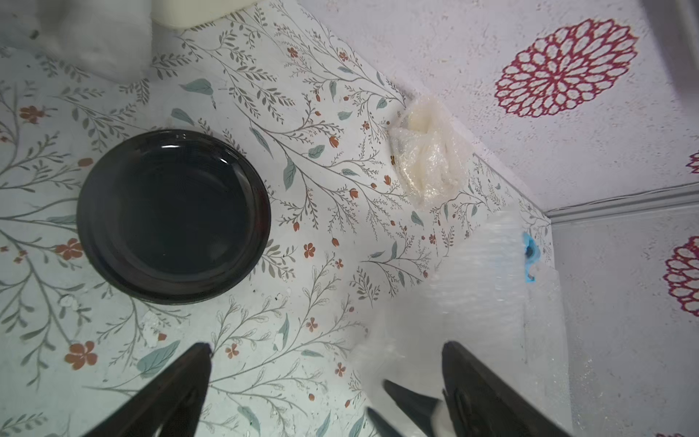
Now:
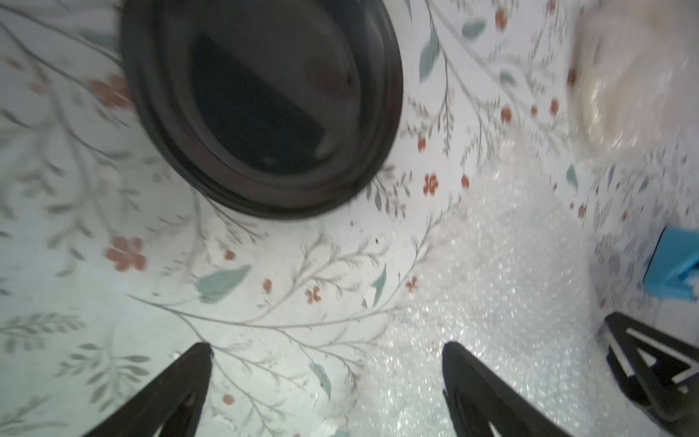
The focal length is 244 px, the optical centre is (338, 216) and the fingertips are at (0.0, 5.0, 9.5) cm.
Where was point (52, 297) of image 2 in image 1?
[22, 403]
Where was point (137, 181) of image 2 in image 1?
[89, 301]
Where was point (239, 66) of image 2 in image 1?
[154, 215]
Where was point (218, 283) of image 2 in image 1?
[154, 360]
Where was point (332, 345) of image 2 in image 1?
[254, 387]
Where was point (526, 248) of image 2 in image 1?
[397, 275]
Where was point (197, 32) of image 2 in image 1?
[125, 201]
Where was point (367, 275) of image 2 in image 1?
[273, 325]
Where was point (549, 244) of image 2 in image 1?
[415, 268]
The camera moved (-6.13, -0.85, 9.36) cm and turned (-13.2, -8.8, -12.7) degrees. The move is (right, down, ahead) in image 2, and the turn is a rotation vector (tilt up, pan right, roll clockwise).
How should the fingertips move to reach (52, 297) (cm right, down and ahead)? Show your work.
Same point in image 1: (22, 403)
Lens distortion: small
With the camera's turn undone = (22, 403) rotated by (13.2, 8.8, 12.7) degrees = (110, 256)
Parallax in x = 110 - 52 = 58 px
Pixels from centre = 110 - 338 = -228 px
Depth = (focal length × move right - pixels from centre × move ahead) / parallax = (244 × (-6.13) - (-228) × 9.36) / 58 = (-1495.72 - (-2134.08)) / 58 = 638.36 / 58 = 11.0 cm
Right of the camera ≈ -12.9 cm
Down from the camera ≈ 3.4 cm
From the fingertips = (right, down, depth) - fingertips = (-12.9, 3.4, 11.0) - (0.0, 5.0, 9.5) = (-12.9, -1.6, 1.5) cm
Is that point where the fingertips would close? no
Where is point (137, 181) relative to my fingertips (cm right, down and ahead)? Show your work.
Same point in image 1: (89, 301)
Lens distortion: small, but non-square pixels can throw off triangulation
Estimated depth ≈ 12.3 cm
Right of the camera ≈ -10.1 cm
Down from the camera ≈ -1.6 cm
From the fingertips = (right, down, depth) - fingertips = (-10.1, -1.6, 12.3) - (0.0, 5.0, 9.5) = (-10.1, -6.6, 2.8) cm
Is that point where the fingertips would close? no
